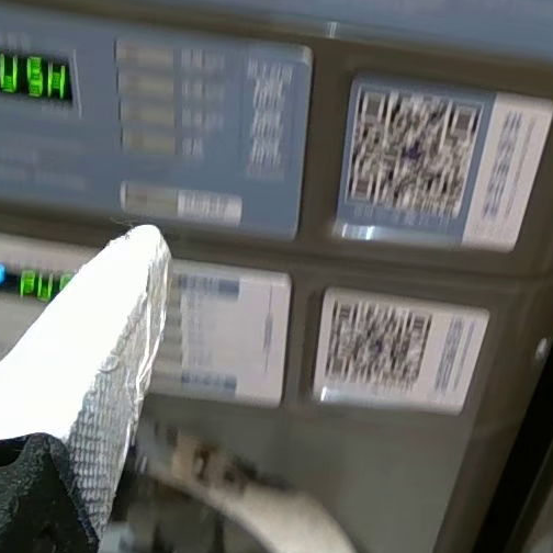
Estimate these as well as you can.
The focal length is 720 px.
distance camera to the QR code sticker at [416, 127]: 35cm.
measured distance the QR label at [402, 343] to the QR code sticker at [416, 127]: 15cm.
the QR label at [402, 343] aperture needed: 10cm.
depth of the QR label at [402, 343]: 44cm.
